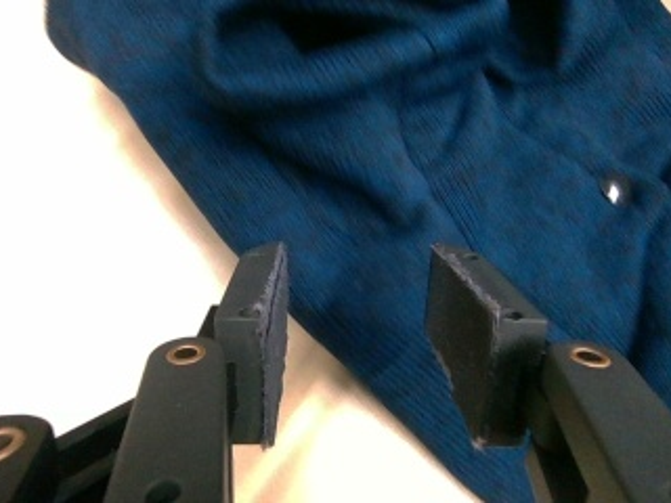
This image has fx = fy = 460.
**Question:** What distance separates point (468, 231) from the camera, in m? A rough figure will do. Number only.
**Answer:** 0.15

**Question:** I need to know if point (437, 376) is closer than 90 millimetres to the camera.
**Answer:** no

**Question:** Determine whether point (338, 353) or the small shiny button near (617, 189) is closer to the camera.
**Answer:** point (338, 353)

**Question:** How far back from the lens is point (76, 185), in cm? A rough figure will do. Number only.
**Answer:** 15

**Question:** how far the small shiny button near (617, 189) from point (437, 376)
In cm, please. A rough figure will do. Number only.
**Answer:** 10

